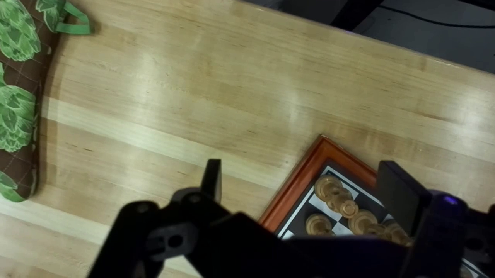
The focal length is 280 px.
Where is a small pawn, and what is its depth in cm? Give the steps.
Pixel: (318, 225)
Edge pixels: (305, 223), (331, 225)
Span in pixels = √((331 - 305)² + (225 - 223)²) = 26 px
Actual span ≈ 2.8 cm
Depth = focal length · actual span / span in pixels = 280 · 2.8 / 26 = 30.2 cm
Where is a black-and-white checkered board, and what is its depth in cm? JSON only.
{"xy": [310, 205], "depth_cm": 31.9}
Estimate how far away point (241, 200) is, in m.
0.341
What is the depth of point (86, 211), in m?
0.350
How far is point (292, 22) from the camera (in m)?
0.330
